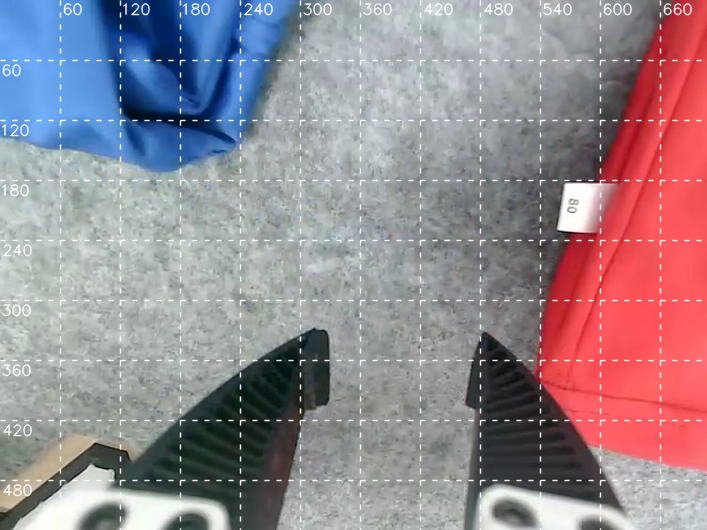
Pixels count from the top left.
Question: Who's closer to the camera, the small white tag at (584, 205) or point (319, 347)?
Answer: Point (319, 347)

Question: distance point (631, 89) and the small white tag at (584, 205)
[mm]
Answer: 42 mm

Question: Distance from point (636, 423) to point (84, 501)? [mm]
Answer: 162 mm

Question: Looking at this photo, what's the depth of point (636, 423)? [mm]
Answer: 166 mm

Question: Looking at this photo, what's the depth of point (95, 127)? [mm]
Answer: 118 mm

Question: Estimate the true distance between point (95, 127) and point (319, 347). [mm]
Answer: 75 mm

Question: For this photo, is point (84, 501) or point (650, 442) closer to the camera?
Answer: Point (84, 501)

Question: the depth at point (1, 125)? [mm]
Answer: 130 mm

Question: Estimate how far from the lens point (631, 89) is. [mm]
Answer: 155 mm

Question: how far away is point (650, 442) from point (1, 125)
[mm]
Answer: 218 mm

